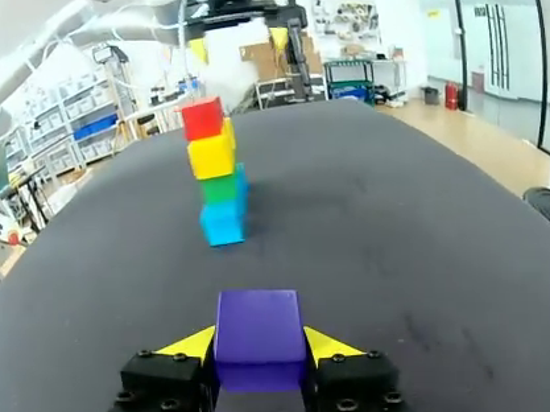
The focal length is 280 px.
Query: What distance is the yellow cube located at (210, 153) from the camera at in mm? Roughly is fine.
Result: 217 mm
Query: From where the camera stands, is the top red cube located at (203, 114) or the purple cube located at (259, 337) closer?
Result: the purple cube
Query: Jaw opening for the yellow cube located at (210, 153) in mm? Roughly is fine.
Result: 36 mm
